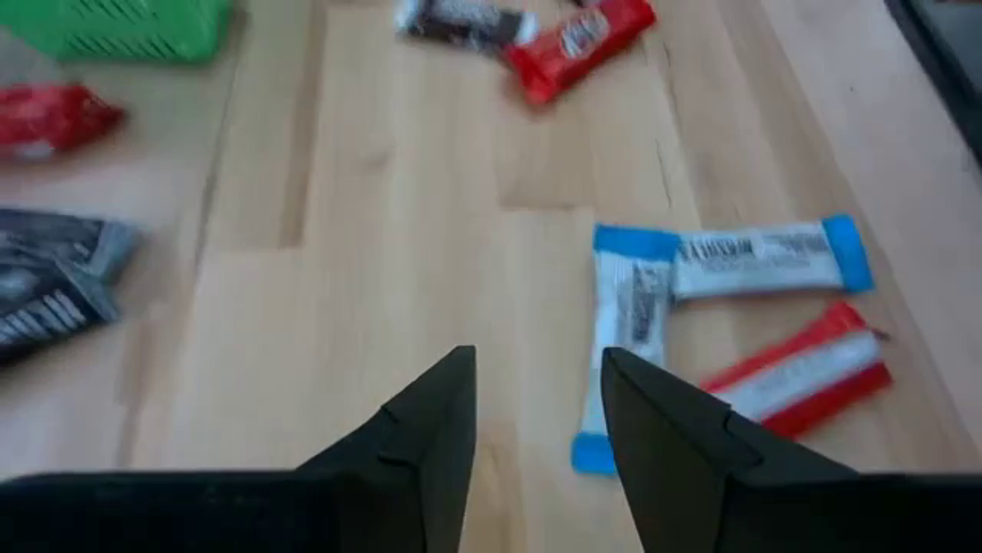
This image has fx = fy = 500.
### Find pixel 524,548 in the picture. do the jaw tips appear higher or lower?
In the picture, the jaw tips appear higher than pixel 524,548.

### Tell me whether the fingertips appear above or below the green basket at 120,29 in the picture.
The fingertips appear below the green basket at 120,29 in the picture.

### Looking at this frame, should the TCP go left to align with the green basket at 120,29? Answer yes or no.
yes

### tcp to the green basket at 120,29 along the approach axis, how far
Looks like 16.7 cm.

